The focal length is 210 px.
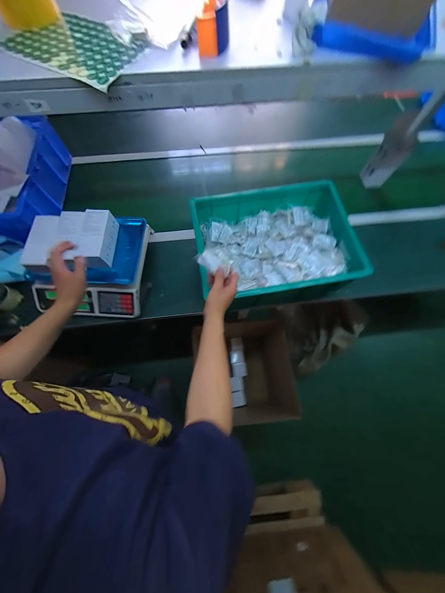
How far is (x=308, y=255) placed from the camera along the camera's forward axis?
70.0 centimetres

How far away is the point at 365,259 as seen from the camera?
2.069ft

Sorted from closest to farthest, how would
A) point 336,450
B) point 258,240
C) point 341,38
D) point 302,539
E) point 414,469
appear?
1. point 341,38
2. point 258,240
3. point 302,539
4. point 414,469
5. point 336,450

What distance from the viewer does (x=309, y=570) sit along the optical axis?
85.3 centimetres

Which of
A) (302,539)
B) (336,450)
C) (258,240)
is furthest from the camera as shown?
(336,450)

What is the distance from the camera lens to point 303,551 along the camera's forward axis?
3.092ft

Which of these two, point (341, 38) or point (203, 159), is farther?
point (203, 159)

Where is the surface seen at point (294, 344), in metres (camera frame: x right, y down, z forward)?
(0.426, 0.286, 1.264)

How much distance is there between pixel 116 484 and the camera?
193mm

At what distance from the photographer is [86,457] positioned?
190 millimetres

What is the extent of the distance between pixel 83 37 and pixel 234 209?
51.1 cm

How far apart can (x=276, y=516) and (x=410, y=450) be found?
89.3cm

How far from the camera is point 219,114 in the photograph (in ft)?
3.852

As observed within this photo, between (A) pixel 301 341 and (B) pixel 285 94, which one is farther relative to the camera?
(A) pixel 301 341

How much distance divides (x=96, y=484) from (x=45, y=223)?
75.1 centimetres

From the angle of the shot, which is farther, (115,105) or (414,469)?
(414,469)

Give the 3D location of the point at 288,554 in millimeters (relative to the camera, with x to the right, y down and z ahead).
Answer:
(290, 1138, 940)

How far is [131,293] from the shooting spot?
683mm

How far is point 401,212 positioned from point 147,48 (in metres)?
1.040

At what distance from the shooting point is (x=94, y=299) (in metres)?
0.691

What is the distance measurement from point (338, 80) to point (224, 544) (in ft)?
2.592

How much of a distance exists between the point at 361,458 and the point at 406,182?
164.8 centimetres

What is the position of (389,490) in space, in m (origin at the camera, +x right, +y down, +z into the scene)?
(0.929, 1.080, 1.183)
